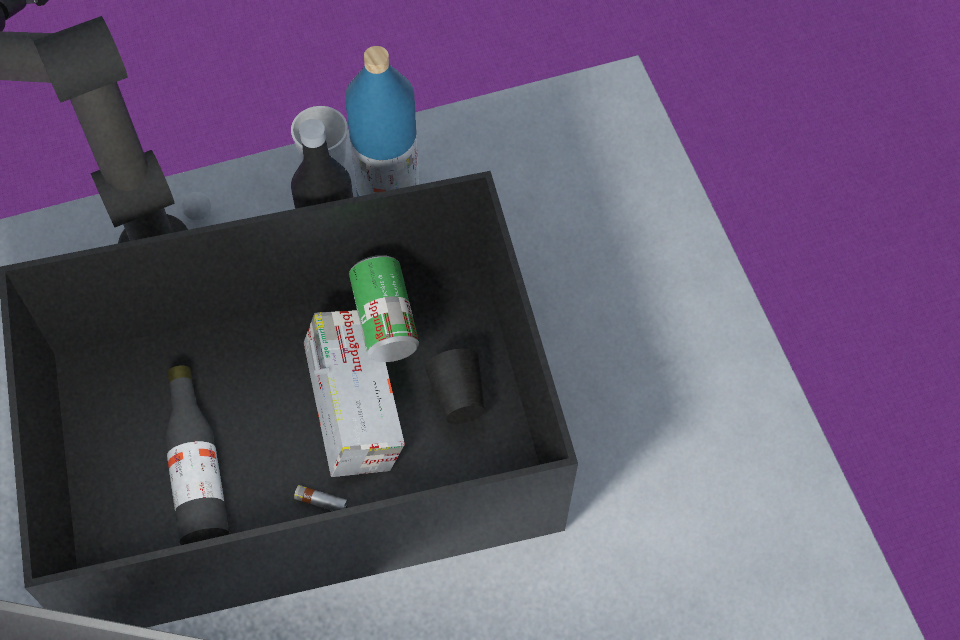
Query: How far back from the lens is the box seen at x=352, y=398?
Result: 1.64 m
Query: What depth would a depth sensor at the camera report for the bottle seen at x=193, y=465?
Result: 1.62 m
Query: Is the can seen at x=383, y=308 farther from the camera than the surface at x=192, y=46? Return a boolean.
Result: false
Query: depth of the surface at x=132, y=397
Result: 1.73 m
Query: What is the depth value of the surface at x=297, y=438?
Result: 1.71 m
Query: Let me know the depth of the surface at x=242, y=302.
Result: 1.76 m
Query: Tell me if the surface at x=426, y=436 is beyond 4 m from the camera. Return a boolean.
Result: false
